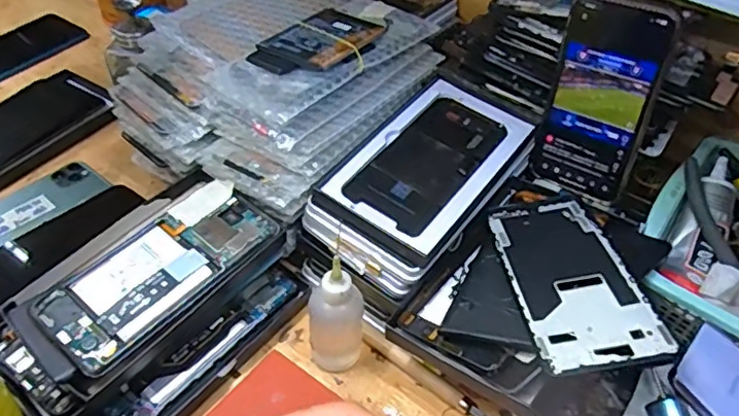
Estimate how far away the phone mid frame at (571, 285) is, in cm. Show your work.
Edge pixels: (549, 198), (616, 365)
True size across the view ≈ 11.7 cm
Size in the image = √((616 - 549)² + (365 - 198)²) = 180 px
Focal length ≈ 600 px
Depth = focal length × true size / size in the image = 600 × 11.7 / 180 = 39.0 cm
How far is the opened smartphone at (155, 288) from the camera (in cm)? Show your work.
Edge pixels: (60, 346), (248, 204)
True size across the view ≈ 16.1 cm
Size in the image = √((248 - 60)² + (346 - 204)²) = 236 px
Depth = focal length × true size / size in the image = 600 × 16.1 / 236 = 40.9 cm
